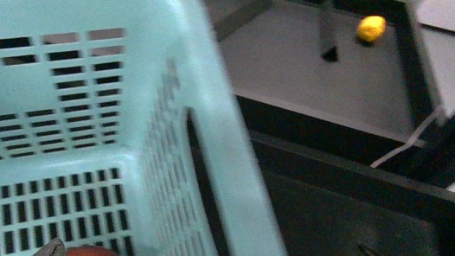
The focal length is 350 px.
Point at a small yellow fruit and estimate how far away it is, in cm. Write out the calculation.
Position in the image: (370, 28)
Edges: (371, 16), (371, 41)
Size in the image = 41 - 16 = 25 px
Physical size: about 7.1 cm
Depth = focal length * physical size / size in the image = 350 * 7.1 / 25 = 99.4 cm
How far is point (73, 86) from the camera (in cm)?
27.5
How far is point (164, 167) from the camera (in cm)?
27.6
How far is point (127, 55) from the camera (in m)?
0.250
